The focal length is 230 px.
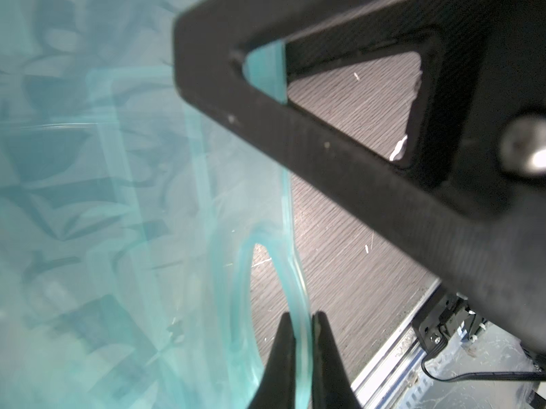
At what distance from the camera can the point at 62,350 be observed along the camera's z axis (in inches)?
5.02

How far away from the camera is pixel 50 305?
12.3 centimetres

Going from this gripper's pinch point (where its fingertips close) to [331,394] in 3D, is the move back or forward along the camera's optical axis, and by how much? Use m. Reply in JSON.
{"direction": "back", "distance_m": 0.043}

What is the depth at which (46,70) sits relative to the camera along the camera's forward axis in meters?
0.109

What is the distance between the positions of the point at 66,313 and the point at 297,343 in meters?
0.120

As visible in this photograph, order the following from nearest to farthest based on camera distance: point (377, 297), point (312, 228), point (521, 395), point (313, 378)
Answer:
point (313, 378) < point (312, 228) < point (377, 297) < point (521, 395)

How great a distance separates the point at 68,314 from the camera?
4.96 inches

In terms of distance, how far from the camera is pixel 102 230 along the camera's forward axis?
0.415 feet

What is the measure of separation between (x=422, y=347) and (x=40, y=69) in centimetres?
39.1

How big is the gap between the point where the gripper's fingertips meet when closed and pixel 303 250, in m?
0.087

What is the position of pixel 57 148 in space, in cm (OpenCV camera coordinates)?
(-9.7, -2.4, 11.4)

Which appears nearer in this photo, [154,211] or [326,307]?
[154,211]

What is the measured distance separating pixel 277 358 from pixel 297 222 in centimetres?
10.8

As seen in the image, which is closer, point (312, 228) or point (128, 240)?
point (128, 240)

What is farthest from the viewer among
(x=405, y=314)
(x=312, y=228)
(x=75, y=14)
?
(x=405, y=314)

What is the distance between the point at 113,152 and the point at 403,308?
289 mm

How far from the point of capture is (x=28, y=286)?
0.119 metres

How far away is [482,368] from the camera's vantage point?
1.093 feet

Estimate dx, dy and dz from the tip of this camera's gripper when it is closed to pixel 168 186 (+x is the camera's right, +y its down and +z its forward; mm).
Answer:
(-67, -57, 38)

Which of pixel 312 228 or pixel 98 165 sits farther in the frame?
pixel 312 228

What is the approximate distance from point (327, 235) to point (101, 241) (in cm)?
14.5

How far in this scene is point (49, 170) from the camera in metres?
0.114

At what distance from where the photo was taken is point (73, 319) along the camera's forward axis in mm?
127

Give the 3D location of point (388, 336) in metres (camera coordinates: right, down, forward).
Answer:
(0.128, 0.137, 0.243)

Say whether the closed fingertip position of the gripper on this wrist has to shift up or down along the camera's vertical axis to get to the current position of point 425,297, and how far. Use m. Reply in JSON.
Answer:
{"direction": "down", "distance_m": 0.055}

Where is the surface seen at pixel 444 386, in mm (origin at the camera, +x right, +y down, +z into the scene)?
(241, 240, 303)

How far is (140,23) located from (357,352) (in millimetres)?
292
